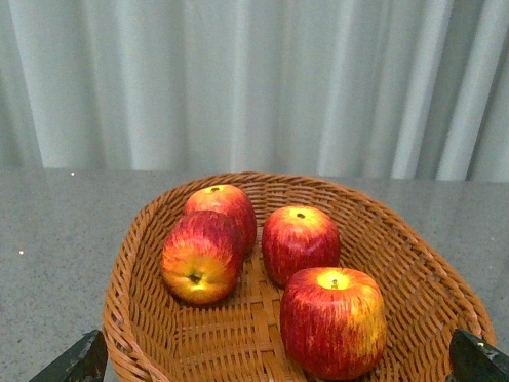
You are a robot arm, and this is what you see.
Prompt: Would 'it's to the right of the yellow-streaked apple near (x=201, y=249)' be a correct hint for locating the red apple near (x=331, y=305) in this photo?
Options: no | yes
Response: yes

Prompt: If something were placed exactly halfway between the red apple near (x=331, y=305) and the yellow-streaked apple near (x=201, y=249), would it appear to the left of the red apple near (x=331, y=305)?
Options: yes | no
Response: yes

